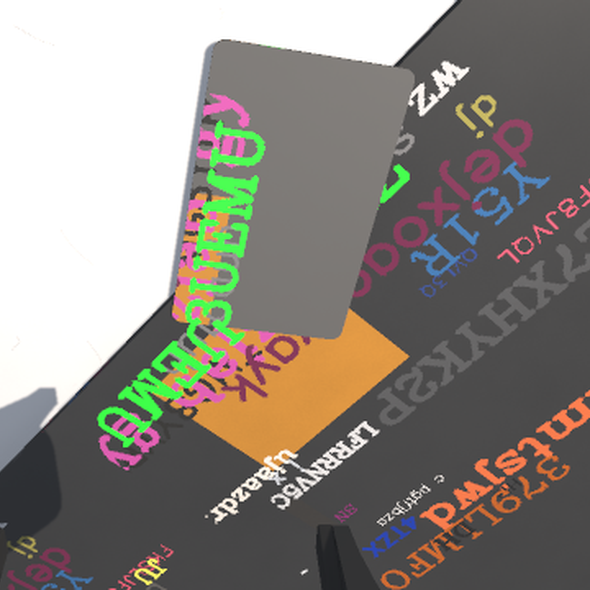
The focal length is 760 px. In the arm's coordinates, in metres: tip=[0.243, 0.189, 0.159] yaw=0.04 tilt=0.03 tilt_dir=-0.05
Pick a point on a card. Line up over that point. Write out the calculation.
Card: pixel (285, 187)
Spot straight below the gripper: (172, 232)
Gap right in the image ≈ 0.033 m
Gap up in the image ≈ 0.016 m
Image right, in the arm's axes = (cos(yaw), sin(yaw)) = (cos(0.04), sin(0.04)) = (0.999, 0.040)
Image up, in the arm's axes = (-sin(yaw), cos(yaw)) = (-0.040, 0.999)
Move = gap right × image right + gap up × image up = 0.033 × (0.999, 0.040) + 0.016 × (-0.040, 0.999) = (0.032, 0.017) m
New position = tip + move = (0.243, 0.189) + (0.032, 0.017) = (0.275, 0.206) m
Length of the move = √(0.032² + 0.017²) = 0.036 m
Lined up to begin with (within 0.02 m)? 0.036 ≥ 0.02, so no
